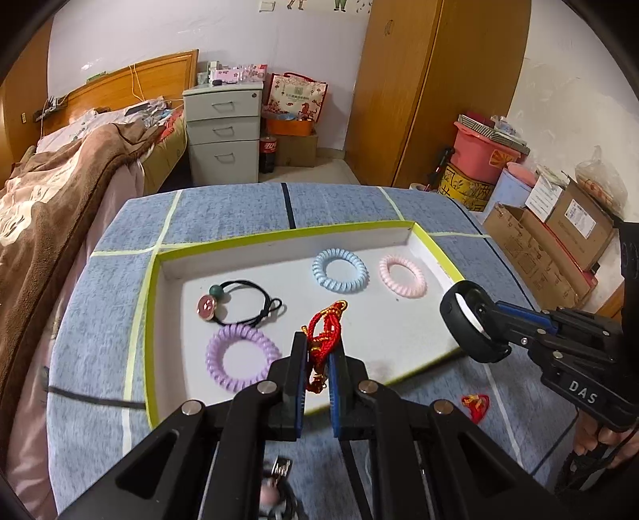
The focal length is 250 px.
**Tell me the distance from the camera to the grey drawer cabinet at (224, 132). Use a full sentence.**
Along the camera's viewing axis, the grey drawer cabinet at (224, 132) is 102.3 cm out.

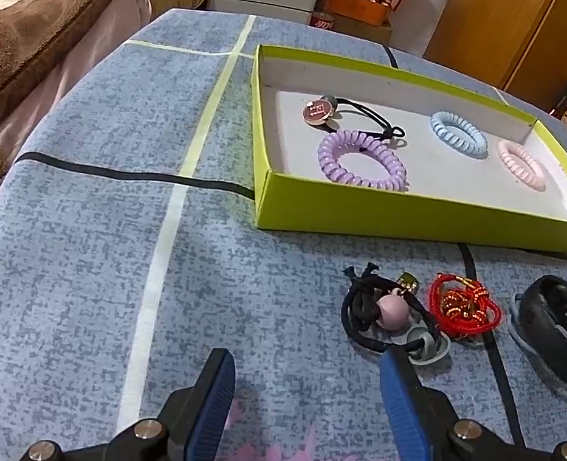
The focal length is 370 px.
**Tell me the distance from the camera to the yellow-green box at (433, 225). Use a full sentence.**
Along the camera's viewing axis, the yellow-green box at (433, 225) is 17.8 cm out.

